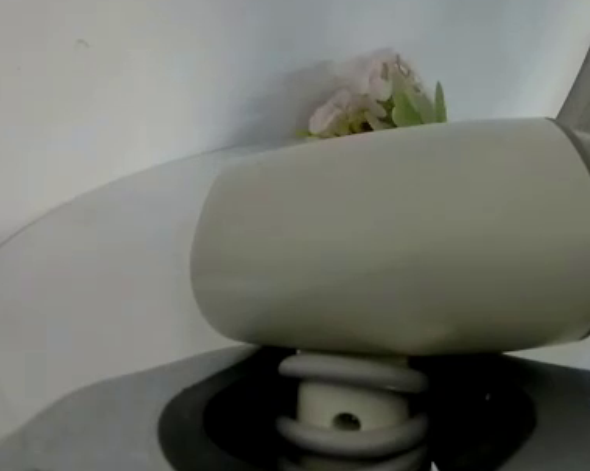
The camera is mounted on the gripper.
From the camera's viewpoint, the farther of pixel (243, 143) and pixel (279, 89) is pixel (243, 143).
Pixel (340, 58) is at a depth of 205 millimeters.
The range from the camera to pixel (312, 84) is 221 millimeters.
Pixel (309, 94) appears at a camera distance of 228 millimeters.
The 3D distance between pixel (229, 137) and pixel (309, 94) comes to 97 millimeters.
